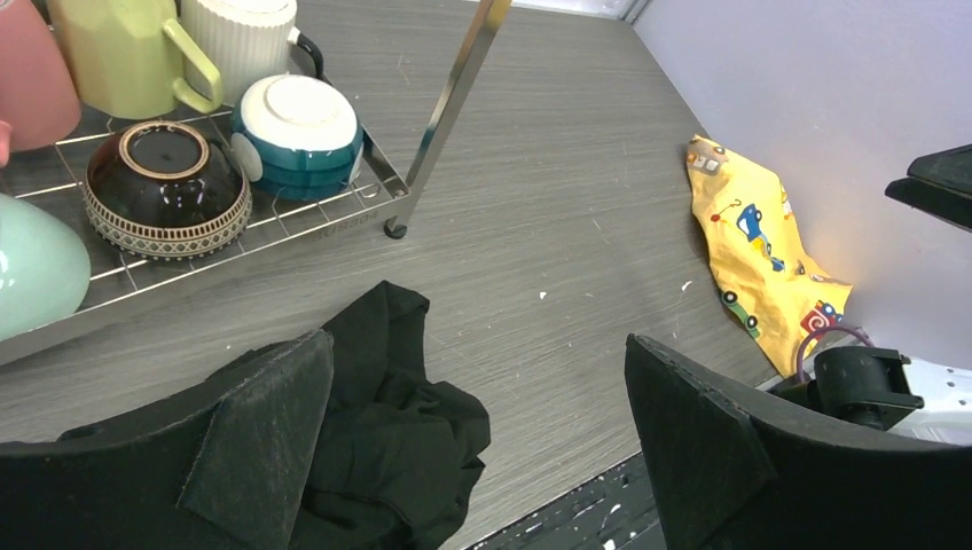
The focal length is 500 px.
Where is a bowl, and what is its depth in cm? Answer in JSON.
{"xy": [166, 186], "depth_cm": 33.3}
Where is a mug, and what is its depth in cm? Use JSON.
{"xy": [126, 42], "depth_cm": 35.1}
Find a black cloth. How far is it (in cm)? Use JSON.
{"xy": [396, 466], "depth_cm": 30.0}
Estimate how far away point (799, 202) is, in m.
0.821
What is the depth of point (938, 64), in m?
0.651
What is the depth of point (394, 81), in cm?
62.8
